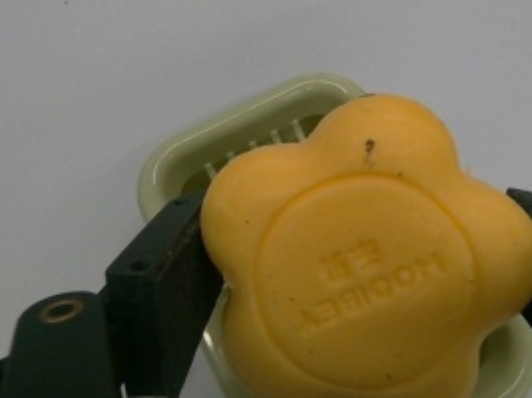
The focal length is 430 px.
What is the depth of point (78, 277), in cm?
15.8
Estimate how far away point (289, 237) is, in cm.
7.0
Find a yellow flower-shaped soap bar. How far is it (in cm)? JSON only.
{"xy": [375, 253], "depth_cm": 6.9}
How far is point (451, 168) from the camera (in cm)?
7.3
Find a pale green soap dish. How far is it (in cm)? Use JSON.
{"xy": [275, 118], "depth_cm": 15.4}
